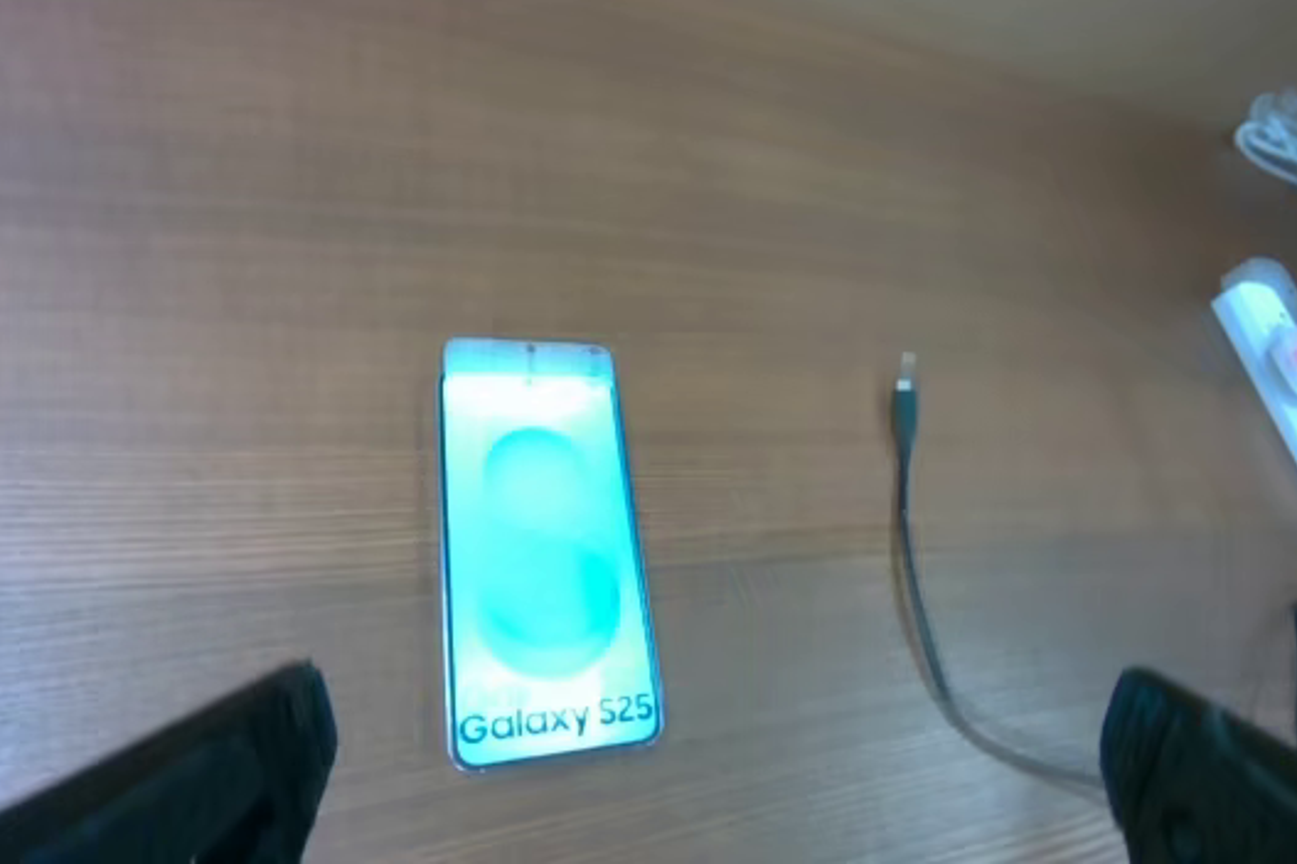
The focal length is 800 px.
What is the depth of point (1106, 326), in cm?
51.4
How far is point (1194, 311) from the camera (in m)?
0.571
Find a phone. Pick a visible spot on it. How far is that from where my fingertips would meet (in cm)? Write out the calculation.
Where the fingertips would meet: pixel (722, 705), depth ~ 9.5 cm
Phone: pixel (550, 653), depth ~ 27.0 cm
Ahead = object depth - fingertip depth = 27.0 - 9.5 = 17.5 cm
Right of the fingertips ~ -6.0 cm
Down from the fingertips ~ 4.4 cm
Distance = sqrt(ahead**2 + right**2 + down**2) = sqrt(17.5**2 + (-6.0)**2 + 4.4**2) = 19.0 cm
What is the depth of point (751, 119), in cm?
46.2
